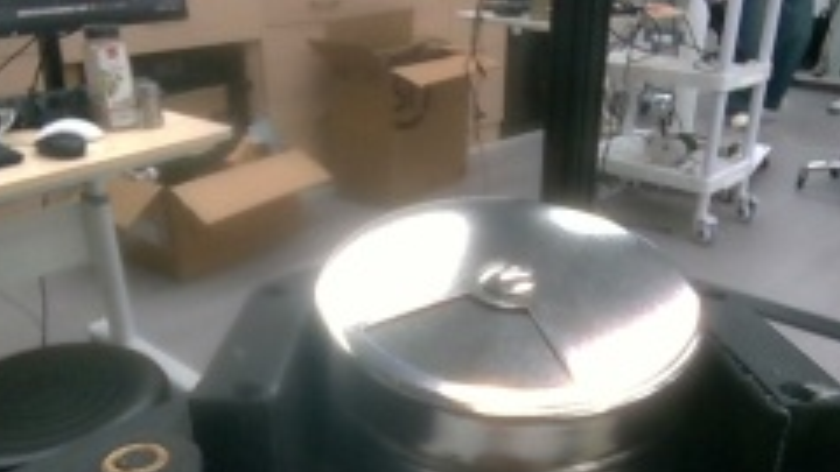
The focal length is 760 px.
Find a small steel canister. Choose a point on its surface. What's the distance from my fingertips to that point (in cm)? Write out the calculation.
Where the fingertips would meet: at (475, 355), depth ~ 11.4 cm
Small steel canister: at (509, 312), depth ~ 7.8 cm
Ahead = object depth - fingertip depth = 7.8 - 11.4 = -3.6 cm
Right of the fingertips ~ 0.1 cm
Down from the fingertips ~ -0.7 cm
Straight-line distance = sqrt(ahead**2 + right**2 + down**2) = sqrt((-3.6)**2 + 0.1**2 + (-0.7)**2) = 3.7 cm
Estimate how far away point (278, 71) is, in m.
2.73
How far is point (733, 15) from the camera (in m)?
2.29
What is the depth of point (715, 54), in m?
2.48
